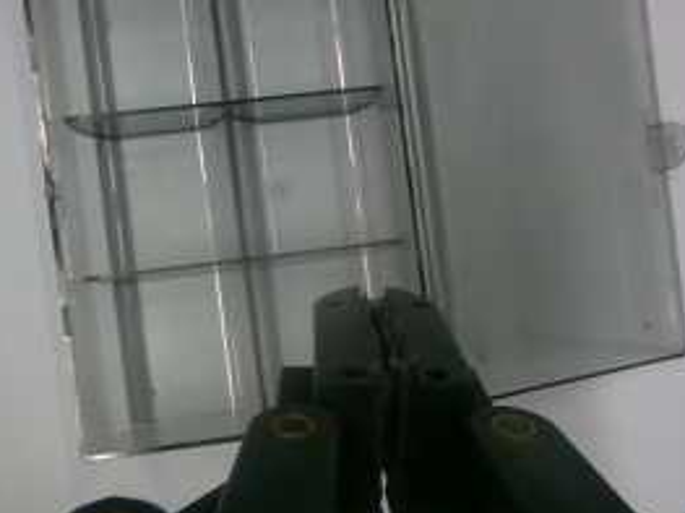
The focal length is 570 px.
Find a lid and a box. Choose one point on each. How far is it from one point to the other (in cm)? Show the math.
Lid: at (530, 196), depth ≈ 24.4 cm
Box: at (194, 261), depth ≈ 23.1 cm
Offset in the image plane ≈ 14.5 cm
Depth offset = 24.4 - 23.1 = 1.3 cm
Straight-line distance = sqrt(offset in the image plane^2 + depth offset^2) = sqrt(14.5^2 + 1.3^2) = 14.6 cm
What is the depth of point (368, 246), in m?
0.236
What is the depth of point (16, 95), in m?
0.226
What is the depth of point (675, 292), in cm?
25.0
